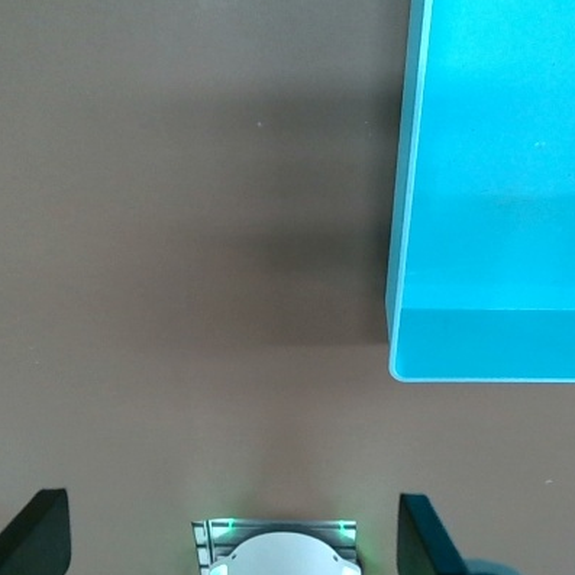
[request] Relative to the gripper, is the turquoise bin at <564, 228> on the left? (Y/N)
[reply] N.
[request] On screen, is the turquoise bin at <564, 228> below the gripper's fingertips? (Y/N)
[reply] N.
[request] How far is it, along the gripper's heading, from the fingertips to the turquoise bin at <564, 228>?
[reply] About 32.3 cm.
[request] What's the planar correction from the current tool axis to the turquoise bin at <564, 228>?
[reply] Right by 26.0 cm and up by 8.7 cm.
